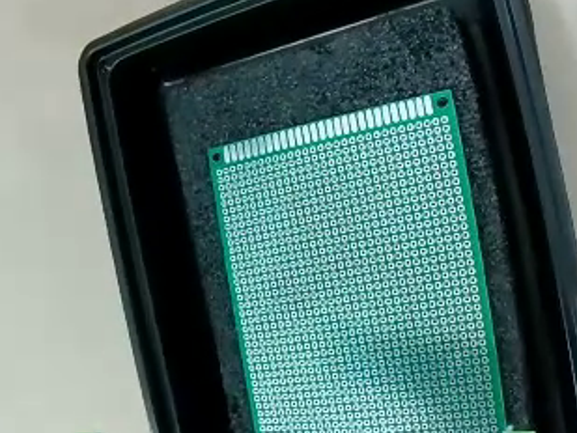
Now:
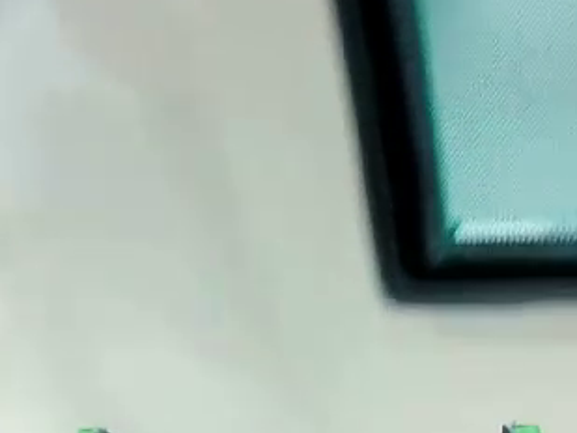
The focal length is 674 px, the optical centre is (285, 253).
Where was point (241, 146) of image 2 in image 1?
[26, 374]
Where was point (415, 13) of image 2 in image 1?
[215, 224]
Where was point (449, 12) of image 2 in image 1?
[257, 221]
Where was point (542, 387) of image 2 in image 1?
out of view
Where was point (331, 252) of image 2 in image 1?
out of view
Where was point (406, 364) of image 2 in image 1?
out of view
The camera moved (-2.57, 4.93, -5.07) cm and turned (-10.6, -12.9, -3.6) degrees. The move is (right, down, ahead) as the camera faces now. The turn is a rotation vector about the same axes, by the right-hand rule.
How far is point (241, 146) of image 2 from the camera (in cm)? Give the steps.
In image 1: (26, 374)
Lens distortion: too large to triangulate
Depth by eye: about 34.5 cm
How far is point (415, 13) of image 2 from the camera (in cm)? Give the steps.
In image 1: (215, 224)
Lens distortion: too large to triangulate
Depth by eye: about 26.2 cm
